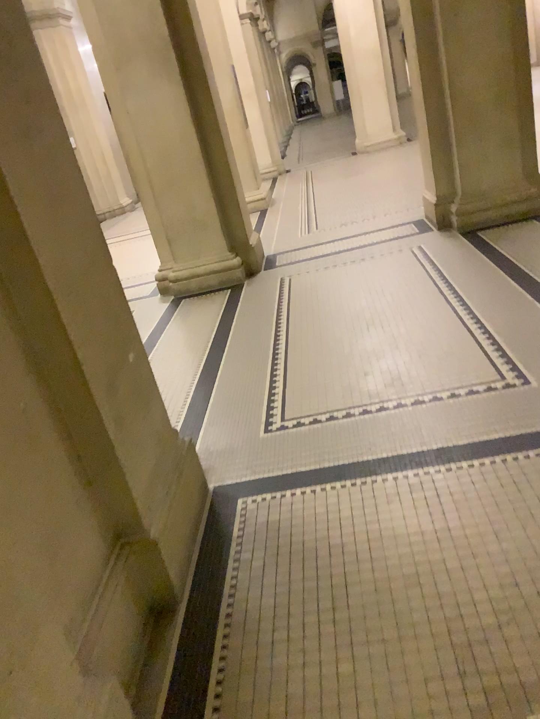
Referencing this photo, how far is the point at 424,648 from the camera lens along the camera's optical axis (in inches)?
61.5

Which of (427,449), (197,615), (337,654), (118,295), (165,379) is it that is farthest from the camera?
(165,379)

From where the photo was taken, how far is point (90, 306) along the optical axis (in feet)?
6.06

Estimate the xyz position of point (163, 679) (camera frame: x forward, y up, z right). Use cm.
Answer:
(166, -91, -29)

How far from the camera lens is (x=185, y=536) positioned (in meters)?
2.17

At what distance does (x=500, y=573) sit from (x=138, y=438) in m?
1.21

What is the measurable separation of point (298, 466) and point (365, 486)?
0.34 metres

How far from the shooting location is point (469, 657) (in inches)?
59.4

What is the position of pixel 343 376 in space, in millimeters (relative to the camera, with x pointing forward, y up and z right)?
(3158, -131, 395)

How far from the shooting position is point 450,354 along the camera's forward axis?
3.10 meters

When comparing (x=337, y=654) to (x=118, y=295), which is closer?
(x=337, y=654)

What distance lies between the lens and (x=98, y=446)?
5.74ft

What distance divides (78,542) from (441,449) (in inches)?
55.8

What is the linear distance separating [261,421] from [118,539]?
1.16 meters

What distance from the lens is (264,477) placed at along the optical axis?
2.47 metres

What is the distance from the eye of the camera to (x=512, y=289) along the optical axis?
3.74m

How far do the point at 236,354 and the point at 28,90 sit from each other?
2358 mm

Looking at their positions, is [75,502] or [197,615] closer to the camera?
[75,502]

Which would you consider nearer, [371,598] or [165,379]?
[371,598]

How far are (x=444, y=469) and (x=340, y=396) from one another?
2.66 ft

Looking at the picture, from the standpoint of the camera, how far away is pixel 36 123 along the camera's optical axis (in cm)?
167

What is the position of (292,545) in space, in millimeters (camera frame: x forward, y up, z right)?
(2049, -665, 82)

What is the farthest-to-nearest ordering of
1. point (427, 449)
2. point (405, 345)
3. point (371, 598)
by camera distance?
point (405, 345), point (427, 449), point (371, 598)
